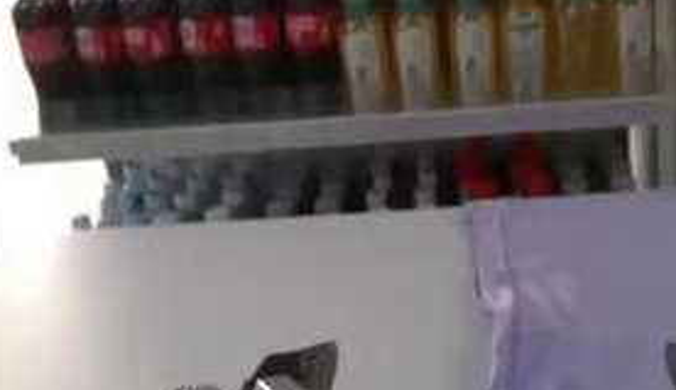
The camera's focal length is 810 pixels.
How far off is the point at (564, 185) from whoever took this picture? That's 119.0 centimetres.
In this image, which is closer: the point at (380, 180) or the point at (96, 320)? It looks like the point at (96, 320) is nearer.
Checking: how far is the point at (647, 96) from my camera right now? I'd say 102.9 centimetres.
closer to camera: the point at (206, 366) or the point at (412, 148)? The point at (206, 366), by the look of it.
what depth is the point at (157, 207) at Maybe 127.8 centimetres.
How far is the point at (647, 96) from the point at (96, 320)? Around 80.1 centimetres, point to point.
